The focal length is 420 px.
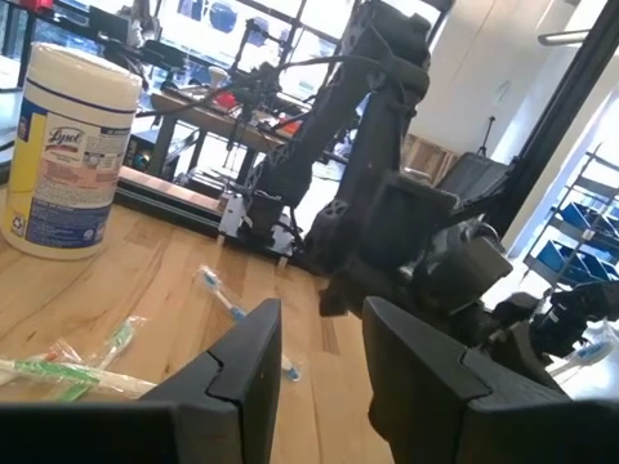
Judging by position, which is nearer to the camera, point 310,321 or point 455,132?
point 310,321

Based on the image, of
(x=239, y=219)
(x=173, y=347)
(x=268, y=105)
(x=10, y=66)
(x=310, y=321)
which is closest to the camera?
(x=173, y=347)

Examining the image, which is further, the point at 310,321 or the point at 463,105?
the point at 463,105

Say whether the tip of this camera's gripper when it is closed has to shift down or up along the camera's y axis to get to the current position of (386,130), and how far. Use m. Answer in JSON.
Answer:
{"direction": "up", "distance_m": 0.118}

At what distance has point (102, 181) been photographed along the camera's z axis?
1.433 feet

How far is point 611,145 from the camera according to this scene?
14.331 feet

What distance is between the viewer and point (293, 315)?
55.4 centimetres

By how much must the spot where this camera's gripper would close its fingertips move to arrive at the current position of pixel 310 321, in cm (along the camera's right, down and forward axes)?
(-0.5, 9.9, 44.4)

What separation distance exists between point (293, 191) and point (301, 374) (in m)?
0.301

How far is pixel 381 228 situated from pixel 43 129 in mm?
334

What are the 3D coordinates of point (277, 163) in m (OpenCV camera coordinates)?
(-0.048, -0.102, 0.621)

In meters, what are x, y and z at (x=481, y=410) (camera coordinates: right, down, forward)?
(0.023, 0.024, 0.056)

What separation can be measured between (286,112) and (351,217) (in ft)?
5.860

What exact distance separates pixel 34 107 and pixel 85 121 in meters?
0.048

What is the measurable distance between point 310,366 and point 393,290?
177 millimetres

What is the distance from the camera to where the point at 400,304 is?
33.1cm

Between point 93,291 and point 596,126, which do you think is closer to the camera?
point 93,291

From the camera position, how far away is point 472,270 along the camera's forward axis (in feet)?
0.969

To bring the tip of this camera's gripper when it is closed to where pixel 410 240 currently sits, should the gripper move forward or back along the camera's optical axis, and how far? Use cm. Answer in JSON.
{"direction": "forward", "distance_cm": 23.5}

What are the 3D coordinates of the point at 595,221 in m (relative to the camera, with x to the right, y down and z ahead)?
(2.704, -0.103, 4.066)

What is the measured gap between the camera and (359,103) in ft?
1.697

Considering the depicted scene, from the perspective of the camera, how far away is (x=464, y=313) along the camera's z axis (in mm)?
319

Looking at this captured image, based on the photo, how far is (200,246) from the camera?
2.039ft

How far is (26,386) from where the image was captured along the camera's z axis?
0.974 feet

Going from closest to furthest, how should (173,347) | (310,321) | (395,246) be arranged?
(395,246)
(173,347)
(310,321)

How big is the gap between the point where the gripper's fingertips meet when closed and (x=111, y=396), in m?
0.287

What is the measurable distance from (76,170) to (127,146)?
63 millimetres
